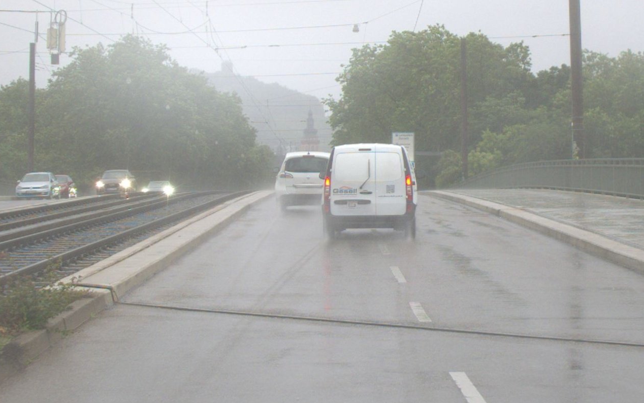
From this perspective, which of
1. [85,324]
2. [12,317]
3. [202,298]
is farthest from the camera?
[202,298]

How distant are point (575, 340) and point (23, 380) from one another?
5472 mm

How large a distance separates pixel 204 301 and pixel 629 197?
119 feet

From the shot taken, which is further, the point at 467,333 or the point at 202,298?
the point at 202,298

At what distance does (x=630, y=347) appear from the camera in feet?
48.0

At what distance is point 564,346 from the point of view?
50.0ft

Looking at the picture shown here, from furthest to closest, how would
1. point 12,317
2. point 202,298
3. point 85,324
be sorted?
point 202,298, point 85,324, point 12,317

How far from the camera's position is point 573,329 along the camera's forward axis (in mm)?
16194

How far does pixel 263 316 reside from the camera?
17.8 metres

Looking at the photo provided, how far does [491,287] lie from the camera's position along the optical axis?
2160 centimetres

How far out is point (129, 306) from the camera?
62.7 ft

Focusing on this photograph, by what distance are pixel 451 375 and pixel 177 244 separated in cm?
1630

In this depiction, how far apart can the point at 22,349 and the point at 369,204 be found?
19.2 meters

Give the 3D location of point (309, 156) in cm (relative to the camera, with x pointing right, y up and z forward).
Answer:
(-34, 118, 4632)

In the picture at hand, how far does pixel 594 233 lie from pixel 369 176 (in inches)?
169

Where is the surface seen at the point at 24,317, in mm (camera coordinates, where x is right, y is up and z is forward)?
(-2422, -939, 14173)

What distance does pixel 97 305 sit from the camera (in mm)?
17072

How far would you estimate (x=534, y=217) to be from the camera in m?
39.5

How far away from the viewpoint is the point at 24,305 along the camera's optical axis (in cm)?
1442

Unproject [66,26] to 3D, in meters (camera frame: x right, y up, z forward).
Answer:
(-9.67, 6.58, 65.83)

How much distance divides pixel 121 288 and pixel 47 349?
18.2 feet

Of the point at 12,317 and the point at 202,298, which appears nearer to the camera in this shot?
the point at 12,317
